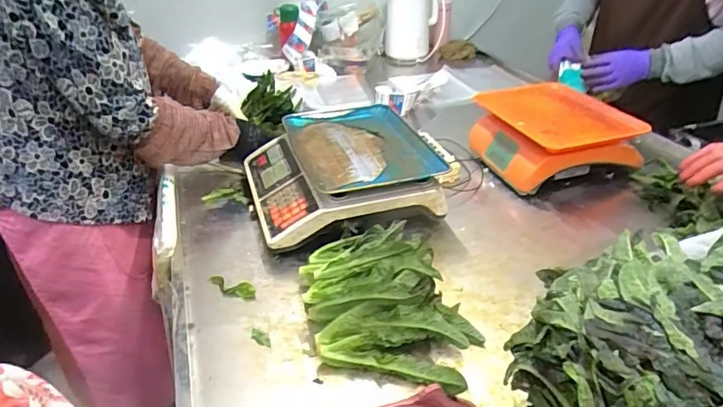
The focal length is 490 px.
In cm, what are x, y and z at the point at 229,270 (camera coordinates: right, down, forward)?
(-21.2, 10.7, 79.5)

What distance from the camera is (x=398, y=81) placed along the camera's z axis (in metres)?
1.522

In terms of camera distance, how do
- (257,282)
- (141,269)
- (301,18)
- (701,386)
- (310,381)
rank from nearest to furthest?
(701,386) → (310,381) → (257,282) → (141,269) → (301,18)

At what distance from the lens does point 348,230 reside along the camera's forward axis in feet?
2.654

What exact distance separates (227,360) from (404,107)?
846mm

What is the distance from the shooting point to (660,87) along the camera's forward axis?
116.5 centimetres

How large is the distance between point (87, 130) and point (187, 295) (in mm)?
323

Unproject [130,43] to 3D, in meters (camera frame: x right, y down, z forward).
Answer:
(-0.371, -0.256, 0.791)

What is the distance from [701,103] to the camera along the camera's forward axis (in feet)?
4.029

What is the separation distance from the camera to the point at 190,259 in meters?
0.837

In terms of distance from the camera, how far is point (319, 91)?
1.482m

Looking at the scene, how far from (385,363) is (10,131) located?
0.685m

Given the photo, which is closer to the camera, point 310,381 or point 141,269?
point 310,381

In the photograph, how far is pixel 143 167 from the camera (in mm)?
922

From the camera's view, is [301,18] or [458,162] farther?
[301,18]

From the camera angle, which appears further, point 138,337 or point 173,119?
point 138,337

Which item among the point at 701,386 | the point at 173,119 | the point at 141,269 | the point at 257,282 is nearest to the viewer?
the point at 701,386

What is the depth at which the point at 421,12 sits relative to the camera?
1.560m

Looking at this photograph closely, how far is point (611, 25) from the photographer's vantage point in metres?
1.201

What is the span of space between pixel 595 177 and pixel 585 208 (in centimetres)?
8.8

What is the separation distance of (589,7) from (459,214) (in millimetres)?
809

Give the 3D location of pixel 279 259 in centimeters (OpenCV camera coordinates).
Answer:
(-13.5, 9.1, 81.1)

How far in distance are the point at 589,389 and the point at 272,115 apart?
914 millimetres
